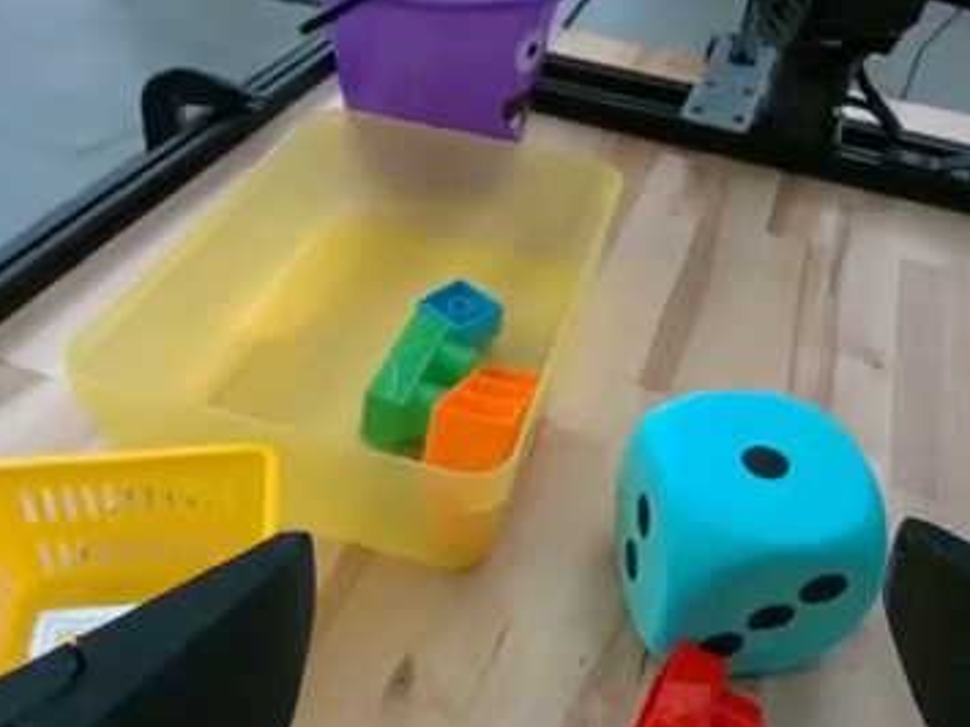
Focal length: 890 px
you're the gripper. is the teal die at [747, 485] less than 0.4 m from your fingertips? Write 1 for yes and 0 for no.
1
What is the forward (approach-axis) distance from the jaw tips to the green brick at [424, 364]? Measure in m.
0.295
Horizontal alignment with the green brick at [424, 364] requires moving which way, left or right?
left
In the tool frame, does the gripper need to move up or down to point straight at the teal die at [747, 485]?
down
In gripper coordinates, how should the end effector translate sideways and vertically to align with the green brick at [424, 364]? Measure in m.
0.056 left / 0.064 down
